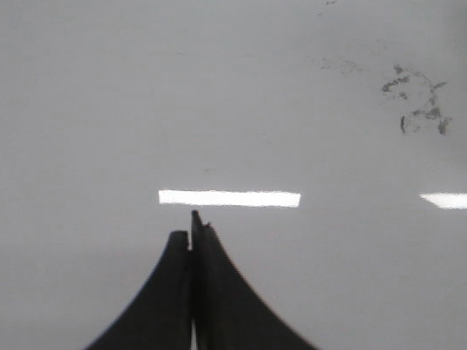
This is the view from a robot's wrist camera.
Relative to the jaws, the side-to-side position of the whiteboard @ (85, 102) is 85 mm to the left.
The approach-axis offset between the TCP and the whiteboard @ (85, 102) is 243 mm.
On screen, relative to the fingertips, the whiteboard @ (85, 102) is higher.
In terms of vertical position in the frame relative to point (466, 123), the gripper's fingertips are further down.
